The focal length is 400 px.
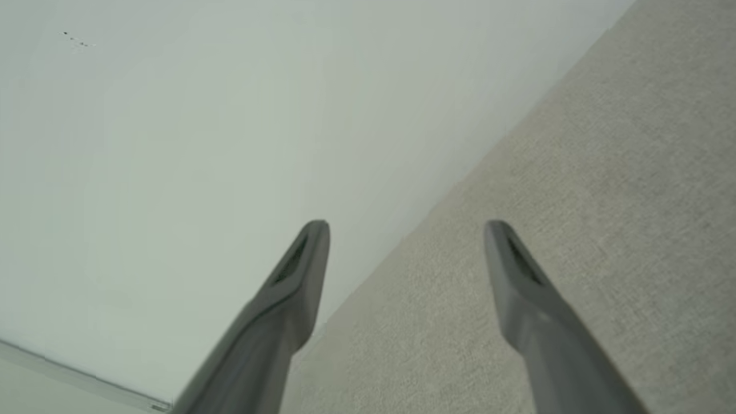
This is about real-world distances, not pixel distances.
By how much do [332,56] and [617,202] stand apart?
1.450ft

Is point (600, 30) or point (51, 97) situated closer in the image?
point (600, 30)

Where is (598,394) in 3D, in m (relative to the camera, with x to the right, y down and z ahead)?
(0.036, 0.030, 0.058)

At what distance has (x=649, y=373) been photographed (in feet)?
0.523

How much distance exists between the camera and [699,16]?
0.251m

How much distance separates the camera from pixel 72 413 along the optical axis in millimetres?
879

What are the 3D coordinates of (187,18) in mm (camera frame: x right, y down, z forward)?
(-243, -256, 544)

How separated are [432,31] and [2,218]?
0.819 metres

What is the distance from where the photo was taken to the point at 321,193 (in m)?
0.665

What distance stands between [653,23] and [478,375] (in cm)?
31.1

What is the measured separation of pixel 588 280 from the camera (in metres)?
0.212

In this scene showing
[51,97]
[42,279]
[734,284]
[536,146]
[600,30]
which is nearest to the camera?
[734,284]

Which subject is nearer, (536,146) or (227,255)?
(536,146)

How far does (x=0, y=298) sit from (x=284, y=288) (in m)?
1.068

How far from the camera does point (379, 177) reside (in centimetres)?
64.4

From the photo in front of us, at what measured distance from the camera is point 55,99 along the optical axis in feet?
2.017

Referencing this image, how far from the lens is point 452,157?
61.9cm

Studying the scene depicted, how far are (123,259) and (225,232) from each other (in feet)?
0.710

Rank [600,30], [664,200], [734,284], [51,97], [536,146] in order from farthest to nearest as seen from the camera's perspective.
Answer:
[51,97]
[600,30]
[536,146]
[664,200]
[734,284]

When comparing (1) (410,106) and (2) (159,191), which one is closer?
(1) (410,106)

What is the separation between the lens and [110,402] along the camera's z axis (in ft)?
3.070

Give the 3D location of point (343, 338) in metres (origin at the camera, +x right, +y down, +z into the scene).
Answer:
(-0.029, 0.157, 0.468)

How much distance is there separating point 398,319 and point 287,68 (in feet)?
1.282
